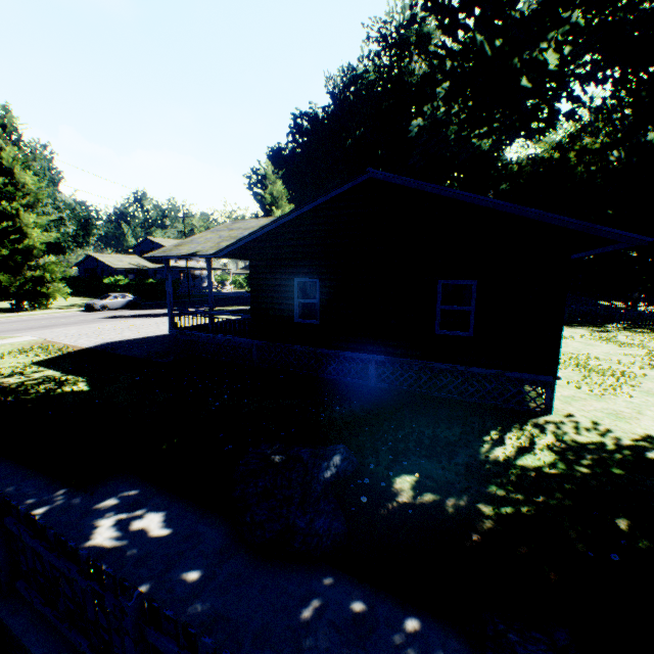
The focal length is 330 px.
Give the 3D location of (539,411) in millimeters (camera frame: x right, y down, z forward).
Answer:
(5780, 2298, 8914)

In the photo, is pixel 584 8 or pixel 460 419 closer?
pixel 460 419

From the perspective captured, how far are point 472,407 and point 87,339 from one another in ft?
65.4

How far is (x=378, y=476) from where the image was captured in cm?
613

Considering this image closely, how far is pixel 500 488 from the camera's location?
5789mm

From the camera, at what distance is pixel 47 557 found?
3170mm

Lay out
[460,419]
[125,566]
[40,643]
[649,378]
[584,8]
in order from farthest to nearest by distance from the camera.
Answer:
[584,8]
[649,378]
[460,419]
[125,566]
[40,643]

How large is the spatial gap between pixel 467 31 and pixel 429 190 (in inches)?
202

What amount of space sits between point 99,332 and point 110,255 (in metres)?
41.9

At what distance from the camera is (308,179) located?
53000 mm

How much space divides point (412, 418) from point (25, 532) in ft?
24.5

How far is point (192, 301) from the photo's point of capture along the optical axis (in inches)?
1655

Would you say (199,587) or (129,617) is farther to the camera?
(199,587)

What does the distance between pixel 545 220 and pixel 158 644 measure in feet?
31.8

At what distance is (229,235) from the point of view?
15438mm

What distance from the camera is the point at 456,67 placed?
10.8m

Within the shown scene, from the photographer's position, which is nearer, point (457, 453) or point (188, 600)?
point (188, 600)

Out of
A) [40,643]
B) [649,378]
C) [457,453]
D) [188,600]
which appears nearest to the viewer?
[40,643]

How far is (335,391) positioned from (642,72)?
13070 mm

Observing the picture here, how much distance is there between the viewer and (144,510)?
6.62 metres

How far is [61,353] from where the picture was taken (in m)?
15.3

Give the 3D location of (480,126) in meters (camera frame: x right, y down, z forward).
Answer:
(5.56, -7.26, 11.83)

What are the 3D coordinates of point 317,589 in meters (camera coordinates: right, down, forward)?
(-0.15, 3.99, 4.98)
